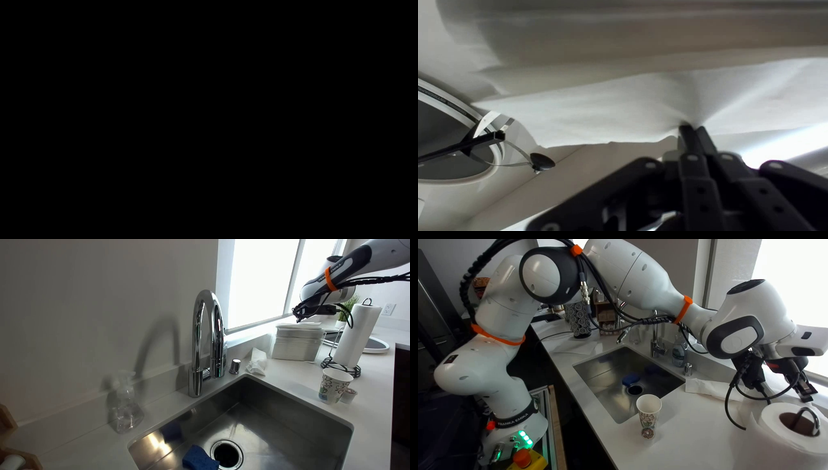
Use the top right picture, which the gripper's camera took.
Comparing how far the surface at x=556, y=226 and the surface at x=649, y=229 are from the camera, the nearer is the surface at x=556, y=226.
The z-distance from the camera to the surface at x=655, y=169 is 117 mm.
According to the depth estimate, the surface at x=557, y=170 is 667 mm from the camera.
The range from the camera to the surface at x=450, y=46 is 396 mm.
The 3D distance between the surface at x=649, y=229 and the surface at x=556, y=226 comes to 45 mm.
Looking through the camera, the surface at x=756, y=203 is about 89 mm away.
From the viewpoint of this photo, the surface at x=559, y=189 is 633 mm away.
